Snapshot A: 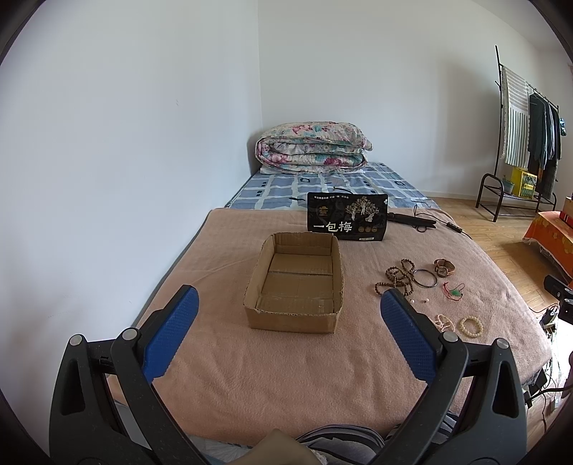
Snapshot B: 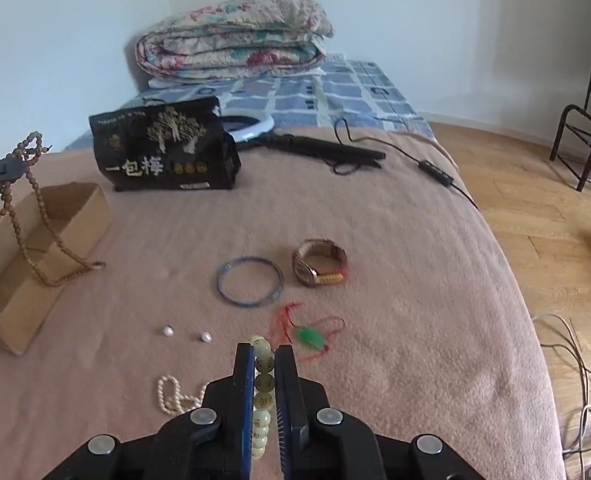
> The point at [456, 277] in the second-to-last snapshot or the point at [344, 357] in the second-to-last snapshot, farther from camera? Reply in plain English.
Of the point at [456, 277] in the second-to-last snapshot and the point at [344, 357] in the second-to-last snapshot, the camera is farther from the point at [456, 277] in the second-to-last snapshot.
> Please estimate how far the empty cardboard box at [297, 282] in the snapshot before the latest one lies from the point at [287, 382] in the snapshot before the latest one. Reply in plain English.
The straight-line distance between the empty cardboard box at [297, 282] in the snapshot before the latest one and the point at [287, 382] in the snapshot before the latest one is 0.237 m.
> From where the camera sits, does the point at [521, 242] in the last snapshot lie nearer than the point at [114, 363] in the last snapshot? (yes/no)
No
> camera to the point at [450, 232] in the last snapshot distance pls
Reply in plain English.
The point at [450, 232] in the last snapshot has a depth from the camera of 0.407 m.
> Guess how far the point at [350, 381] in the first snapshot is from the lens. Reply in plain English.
The distance from the camera to the point at [350, 381] in the first snapshot is 0.272 m.
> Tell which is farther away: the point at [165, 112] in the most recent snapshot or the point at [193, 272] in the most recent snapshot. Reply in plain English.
Between the point at [165, 112] in the most recent snapshot and the point at [193, 272] in the most recent snapshot, the one lying at greater depth is the point at [165, 112] in the most recent snapshot.
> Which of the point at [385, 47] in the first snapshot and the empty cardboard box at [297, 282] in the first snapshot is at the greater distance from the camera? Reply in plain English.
Depth comparison of the point at [385, 47] in the first snapshot and the empty cardboard box at [297, 282] in the first snapshot: the farther is the point at [385, 47] in the first snapshot.
